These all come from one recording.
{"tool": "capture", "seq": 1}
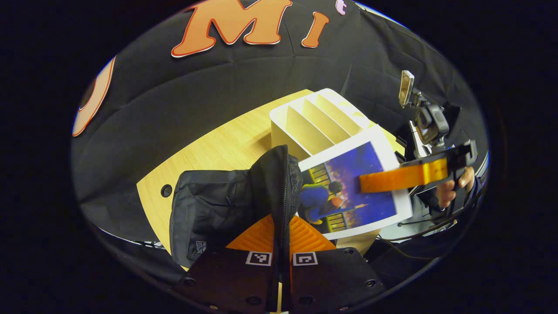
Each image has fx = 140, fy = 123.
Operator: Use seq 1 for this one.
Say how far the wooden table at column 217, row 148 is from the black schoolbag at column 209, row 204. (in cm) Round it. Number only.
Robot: 28
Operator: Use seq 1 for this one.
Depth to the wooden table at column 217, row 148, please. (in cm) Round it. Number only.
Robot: 50
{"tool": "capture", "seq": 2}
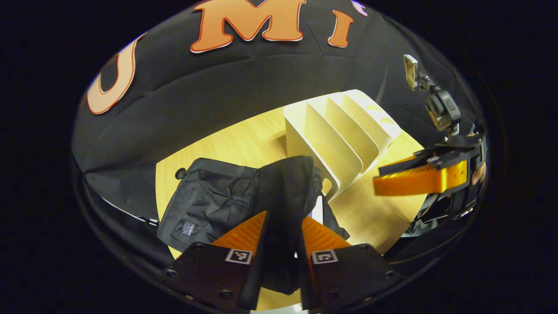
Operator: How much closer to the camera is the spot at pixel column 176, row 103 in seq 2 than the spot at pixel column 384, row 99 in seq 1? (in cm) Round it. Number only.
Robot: 41
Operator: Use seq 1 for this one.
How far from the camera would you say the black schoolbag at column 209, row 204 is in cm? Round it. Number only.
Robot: 30
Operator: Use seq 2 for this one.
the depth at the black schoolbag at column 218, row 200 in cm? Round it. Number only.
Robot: 32
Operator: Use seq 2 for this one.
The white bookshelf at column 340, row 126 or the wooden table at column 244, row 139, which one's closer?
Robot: white bookshelf
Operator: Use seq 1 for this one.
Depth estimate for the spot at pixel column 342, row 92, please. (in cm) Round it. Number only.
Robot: 97
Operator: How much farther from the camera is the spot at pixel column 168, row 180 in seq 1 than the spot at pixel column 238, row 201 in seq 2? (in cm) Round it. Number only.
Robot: 9
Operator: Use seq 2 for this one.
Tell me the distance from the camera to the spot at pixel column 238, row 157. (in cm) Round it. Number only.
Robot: 48
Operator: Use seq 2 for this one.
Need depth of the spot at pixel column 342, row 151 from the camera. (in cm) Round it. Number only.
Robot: 32
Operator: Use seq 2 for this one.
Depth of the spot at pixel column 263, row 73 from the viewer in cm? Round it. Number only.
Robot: 41
